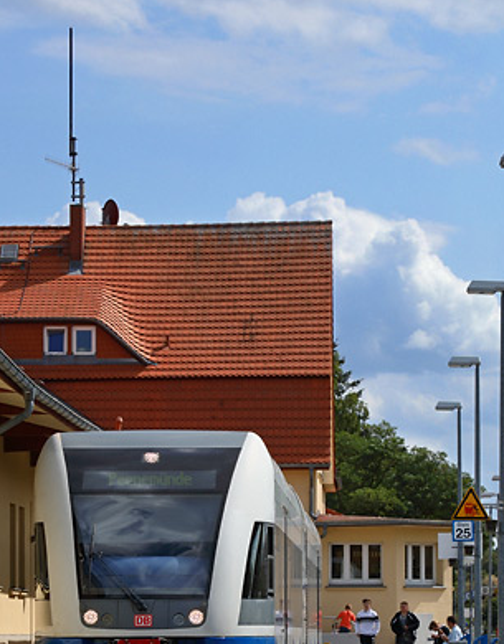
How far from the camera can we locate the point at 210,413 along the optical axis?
54942 mm

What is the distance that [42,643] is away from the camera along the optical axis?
821 inches

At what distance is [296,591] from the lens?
28359 millimetres

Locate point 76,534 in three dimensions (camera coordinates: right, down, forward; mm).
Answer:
(-1867, 2260, 20720)

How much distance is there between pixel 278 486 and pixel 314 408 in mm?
30467

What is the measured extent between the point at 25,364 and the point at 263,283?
7838 mm

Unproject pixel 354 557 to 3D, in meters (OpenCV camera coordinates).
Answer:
(3.59, 8.23, 68.07)

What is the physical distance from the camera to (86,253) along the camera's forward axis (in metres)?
59.8

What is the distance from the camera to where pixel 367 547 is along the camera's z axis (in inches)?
2681

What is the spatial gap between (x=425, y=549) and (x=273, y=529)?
4660 centimetres

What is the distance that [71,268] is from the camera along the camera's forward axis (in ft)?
194

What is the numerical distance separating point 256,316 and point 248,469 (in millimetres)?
35947

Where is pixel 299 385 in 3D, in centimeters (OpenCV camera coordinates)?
(134, 178, 5469)

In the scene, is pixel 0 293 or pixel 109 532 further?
pixel 0 293

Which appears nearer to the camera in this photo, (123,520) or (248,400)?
(123,520)

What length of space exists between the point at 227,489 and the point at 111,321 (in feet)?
116

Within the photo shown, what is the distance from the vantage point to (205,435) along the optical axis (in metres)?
21.5

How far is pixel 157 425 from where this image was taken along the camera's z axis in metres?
54.2

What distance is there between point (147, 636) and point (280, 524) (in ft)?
13.6

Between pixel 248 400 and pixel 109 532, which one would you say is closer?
pixel 109 532

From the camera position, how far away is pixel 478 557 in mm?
39515
